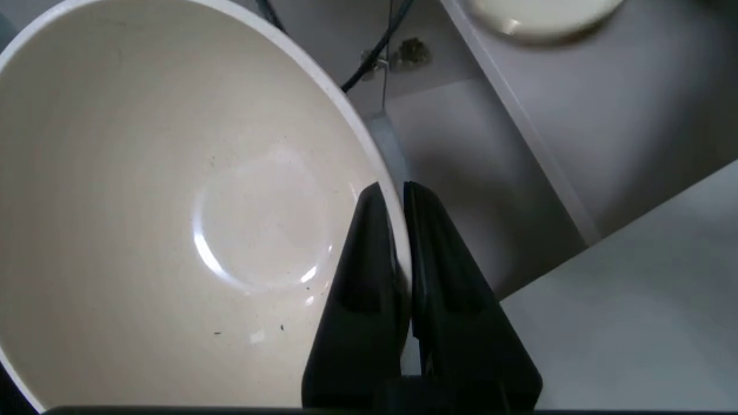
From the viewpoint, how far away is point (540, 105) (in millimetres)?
317

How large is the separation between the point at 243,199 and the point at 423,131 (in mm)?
489

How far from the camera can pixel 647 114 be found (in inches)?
12.03

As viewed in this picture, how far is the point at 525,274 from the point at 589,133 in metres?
0.27

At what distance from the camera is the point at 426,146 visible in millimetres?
609

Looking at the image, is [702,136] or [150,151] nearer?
[150,151]

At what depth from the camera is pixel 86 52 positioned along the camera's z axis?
0.12m

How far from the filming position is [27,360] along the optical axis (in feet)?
0.44

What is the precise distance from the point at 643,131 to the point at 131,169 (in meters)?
0.35

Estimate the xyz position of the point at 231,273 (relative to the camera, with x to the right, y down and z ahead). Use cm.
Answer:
(-6.1, 2.9, 17.1)

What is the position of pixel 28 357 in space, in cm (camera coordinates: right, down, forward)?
(-12.0, 5.3, 13.6)

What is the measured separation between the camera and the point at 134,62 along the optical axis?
12.6cm

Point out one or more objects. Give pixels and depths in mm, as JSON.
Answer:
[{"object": "plate", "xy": [538, 12], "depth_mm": 324}, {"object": "cream bowl", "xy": [171, 218], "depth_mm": 167}]

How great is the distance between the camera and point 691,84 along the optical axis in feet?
1.02

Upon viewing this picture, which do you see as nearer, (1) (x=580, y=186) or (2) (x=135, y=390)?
(2) (x=135, y=390)

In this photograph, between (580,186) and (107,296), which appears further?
(580,186)

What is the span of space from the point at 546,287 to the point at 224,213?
0.658ft

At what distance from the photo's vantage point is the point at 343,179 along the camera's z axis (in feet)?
0.46
